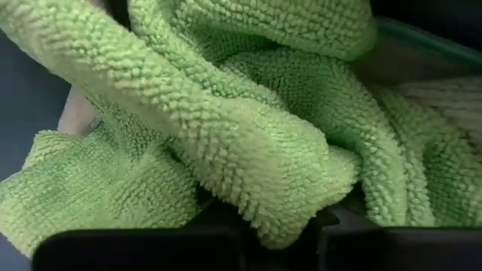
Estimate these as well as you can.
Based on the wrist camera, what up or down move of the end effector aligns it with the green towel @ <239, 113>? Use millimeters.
up by 36

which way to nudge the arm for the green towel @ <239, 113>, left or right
left

